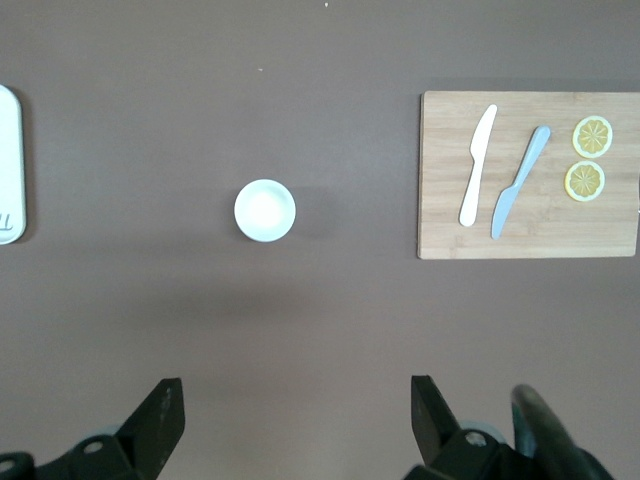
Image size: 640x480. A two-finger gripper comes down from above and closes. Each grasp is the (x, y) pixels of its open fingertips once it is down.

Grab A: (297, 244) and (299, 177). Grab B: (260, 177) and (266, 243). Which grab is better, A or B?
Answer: B

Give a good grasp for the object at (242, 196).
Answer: [[256, 177], [279, 241]]

